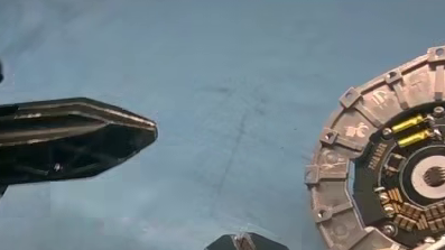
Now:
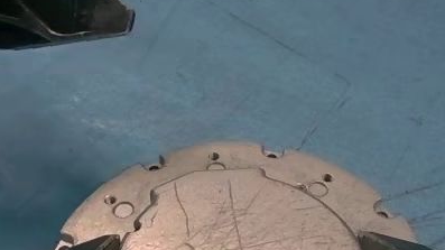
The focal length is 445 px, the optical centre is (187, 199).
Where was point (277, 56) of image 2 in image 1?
hidden
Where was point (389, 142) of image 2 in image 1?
out of view
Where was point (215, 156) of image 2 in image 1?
out of view
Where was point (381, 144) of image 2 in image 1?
out of view
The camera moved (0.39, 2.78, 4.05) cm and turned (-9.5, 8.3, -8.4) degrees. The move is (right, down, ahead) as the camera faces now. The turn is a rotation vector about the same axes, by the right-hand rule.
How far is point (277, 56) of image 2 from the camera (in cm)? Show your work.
Same point in image 1: hidden, so can't triangulate
Estimated depth ≈ 21.9 cm
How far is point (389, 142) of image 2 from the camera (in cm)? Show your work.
Same point in image 1: out of view, so can't triangulate
Estimated depth ≈ 18.5 cm
